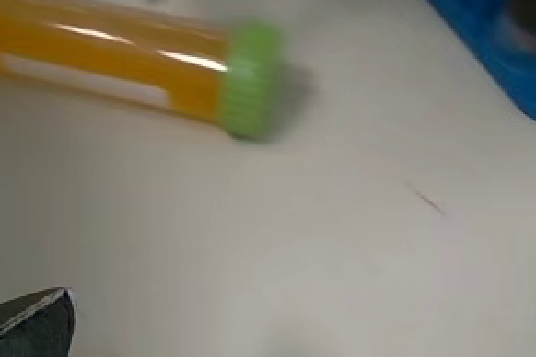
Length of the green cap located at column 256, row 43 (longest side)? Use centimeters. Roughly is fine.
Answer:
3 cm.
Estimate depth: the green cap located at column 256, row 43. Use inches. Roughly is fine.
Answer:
About 8 in.
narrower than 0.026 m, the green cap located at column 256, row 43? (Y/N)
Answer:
Y
